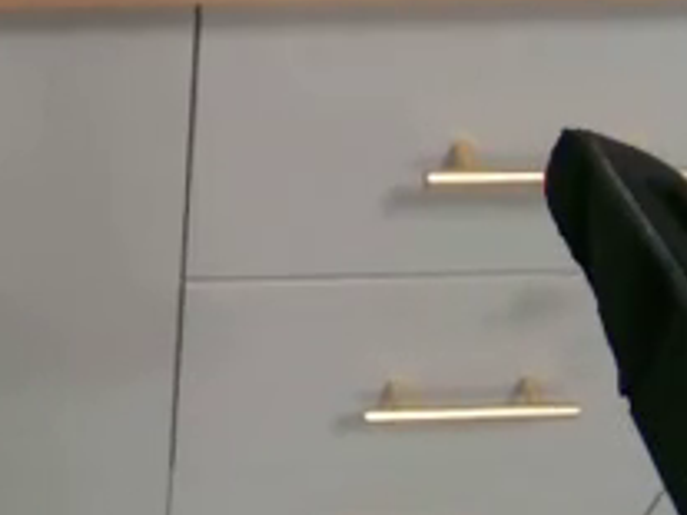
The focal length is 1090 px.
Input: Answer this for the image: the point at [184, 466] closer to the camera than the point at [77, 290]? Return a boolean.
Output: False
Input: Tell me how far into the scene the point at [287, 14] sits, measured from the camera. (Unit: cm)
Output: 56.5 cm.
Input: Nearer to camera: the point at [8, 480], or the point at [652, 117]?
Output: The point at [652, 117].
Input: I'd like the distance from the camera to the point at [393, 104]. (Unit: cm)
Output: 62.9 cm.
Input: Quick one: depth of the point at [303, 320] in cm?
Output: 76.5 cm.
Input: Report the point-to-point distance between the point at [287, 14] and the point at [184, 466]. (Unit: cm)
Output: 45.5 cm.
